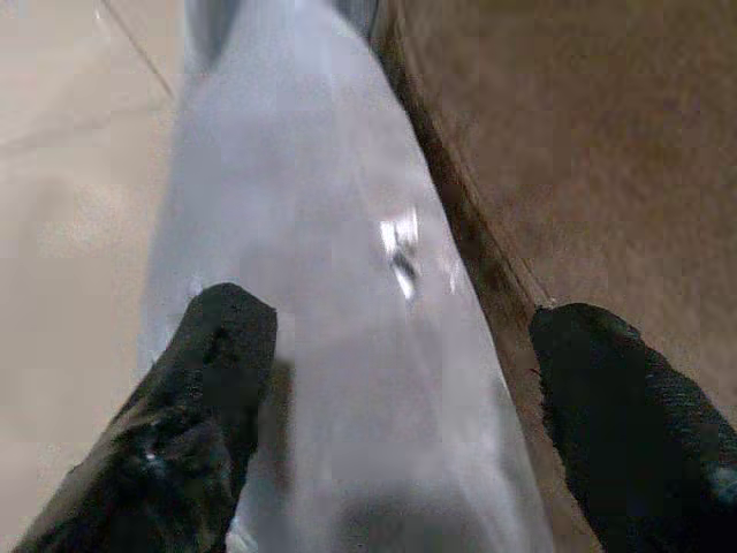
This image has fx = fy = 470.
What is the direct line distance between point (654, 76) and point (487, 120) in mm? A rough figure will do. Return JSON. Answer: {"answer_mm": 66}
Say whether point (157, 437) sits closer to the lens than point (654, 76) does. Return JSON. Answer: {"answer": true}
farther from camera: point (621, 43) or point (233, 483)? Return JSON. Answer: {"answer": "point (621, 43)"}
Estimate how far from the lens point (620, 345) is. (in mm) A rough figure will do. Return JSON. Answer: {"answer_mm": 79}
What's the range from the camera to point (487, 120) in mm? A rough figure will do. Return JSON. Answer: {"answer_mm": 202}
